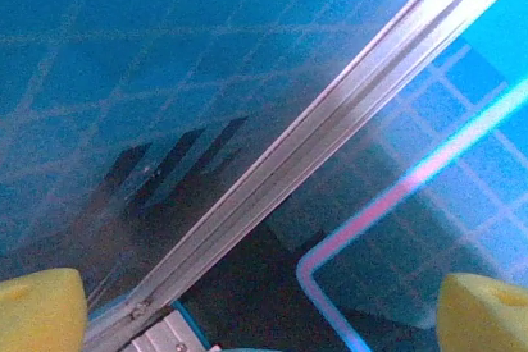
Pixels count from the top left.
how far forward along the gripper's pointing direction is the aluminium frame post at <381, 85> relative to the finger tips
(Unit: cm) 28.5
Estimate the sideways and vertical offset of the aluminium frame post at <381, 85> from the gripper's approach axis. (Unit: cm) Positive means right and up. 9.2, -8.0
